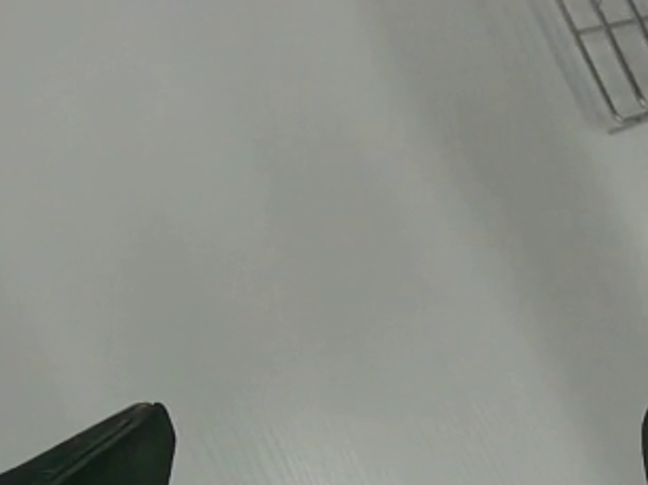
Input: Find the real distance, not the image one, between the spot at pixel (535, 53) and the spot at pixel (296, 456). I need it in m. Use a full sentence.
Output: The segment joining the spot at pixel (535, 53) and the spot at pixel (296, 456) has a length of 0.30 metres.
Input: How far does the spot at pixel (20, 186) sit from the spot at pixel (243, 395) in m? Use a full sentence.
Output: The spot at pixel (243, 395) and the spot at pixel (20, 186) are 0.14 metres apart.
Input: How do the spot at pixel (535, 53) and the spot at pixel (243, 395) compare, which is closer to the camera? Use a full sentence.
Output: The spot at pixel (535, 53) and the spot at pixel (243, 395) differ in depth, and the closer of them is the spot at pixel (243, 395).
Input: What's the camera depth reading for the spot at pixel (307, 220) in m? Use a full sentence.
Output: The camera sees the spot at pixel (307, 220) at a depth of 0.43 metres.
